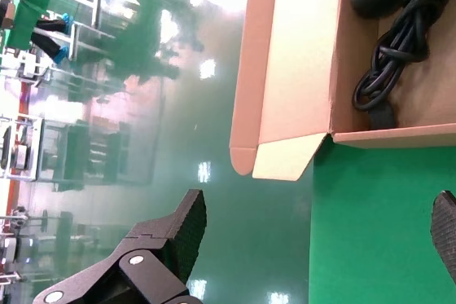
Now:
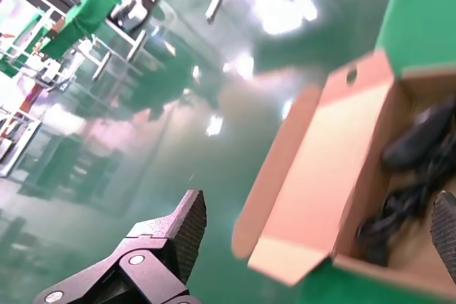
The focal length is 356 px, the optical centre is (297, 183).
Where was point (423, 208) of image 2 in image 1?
[423, 46]
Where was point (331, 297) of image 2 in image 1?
[345, 183]
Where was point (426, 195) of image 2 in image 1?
[422, 28]
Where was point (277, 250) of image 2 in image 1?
[277, 153]
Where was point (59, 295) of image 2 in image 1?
on the gripper
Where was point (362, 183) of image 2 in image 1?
[344, 42]
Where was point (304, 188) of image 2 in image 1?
[287, 78]
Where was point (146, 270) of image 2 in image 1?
on the gripper
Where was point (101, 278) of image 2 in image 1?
on the gripper
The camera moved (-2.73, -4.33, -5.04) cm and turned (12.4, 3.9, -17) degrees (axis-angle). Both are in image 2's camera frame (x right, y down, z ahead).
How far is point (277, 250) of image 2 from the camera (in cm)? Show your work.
In image 1: (277, 153)
Lens distortion: small
With the camera's turn undone = (277, 153) rotated by (-12.4, -3.9, 17) degrees = (251, 221)
Disparity in y = 221 - 250 = -29 px
Pixels from centre = 221 - 183 = 38 px
Depth = (focal length * move down - pixels from centre * move ahead) / disparity = (356 * (-4.33) - 38 * (-5.04)) / (-29) = (-1541.48 - (-191.52)) / (-29) = -1349.96 / (-29) = 46.6 cm
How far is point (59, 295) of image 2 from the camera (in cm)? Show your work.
In image 1: it moves with the camera, so can't triangulate
Depth: about 9.3 cm
